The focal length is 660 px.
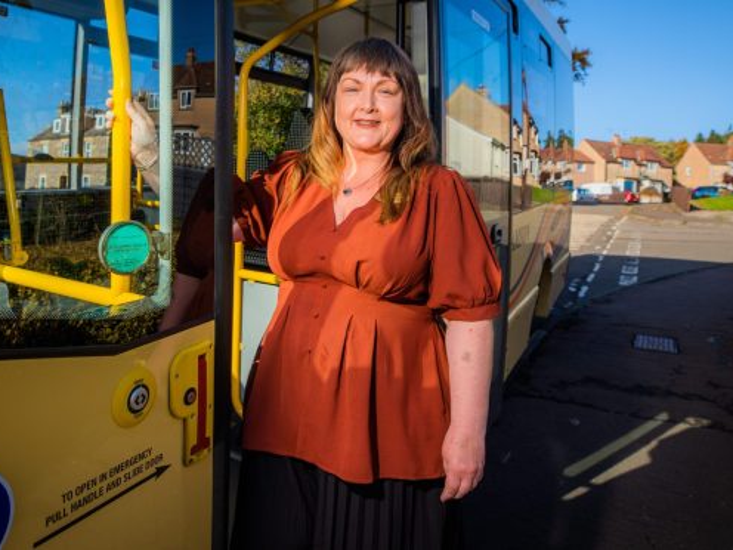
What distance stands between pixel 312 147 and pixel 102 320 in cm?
89

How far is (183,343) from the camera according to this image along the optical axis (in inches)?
61.9

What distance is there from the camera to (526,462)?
15.2ft

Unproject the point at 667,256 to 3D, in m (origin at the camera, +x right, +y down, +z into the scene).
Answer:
(7.71, -0.47, 17.35)

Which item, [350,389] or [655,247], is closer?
[350,389]

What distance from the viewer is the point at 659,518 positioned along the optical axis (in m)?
3.92

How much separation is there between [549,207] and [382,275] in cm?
539

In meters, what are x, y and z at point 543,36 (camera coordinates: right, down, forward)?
(1.60, -2.17, 6.09)

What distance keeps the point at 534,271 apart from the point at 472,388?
4.40 meters

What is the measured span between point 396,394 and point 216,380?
0.50m

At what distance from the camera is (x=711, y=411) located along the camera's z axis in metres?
5.72

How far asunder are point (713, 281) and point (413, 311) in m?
12.8

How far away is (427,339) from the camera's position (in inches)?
75.3

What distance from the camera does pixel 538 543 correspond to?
11.9ft

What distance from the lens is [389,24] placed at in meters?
4.37

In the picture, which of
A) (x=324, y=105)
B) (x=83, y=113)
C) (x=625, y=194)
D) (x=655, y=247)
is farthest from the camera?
(x=625, y=194)

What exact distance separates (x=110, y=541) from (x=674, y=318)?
9.46 metres

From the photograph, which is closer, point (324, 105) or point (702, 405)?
point (324, 105)

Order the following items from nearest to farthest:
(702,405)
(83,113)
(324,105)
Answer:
(83,113) → (324,105) → (702,405)

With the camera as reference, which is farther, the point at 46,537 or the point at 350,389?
the point at 350,389

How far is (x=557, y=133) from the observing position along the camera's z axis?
7.37 meters

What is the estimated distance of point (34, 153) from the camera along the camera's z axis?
1489 mm

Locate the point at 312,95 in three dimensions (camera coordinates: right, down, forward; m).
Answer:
(-0.39, -1.28, 4.72)
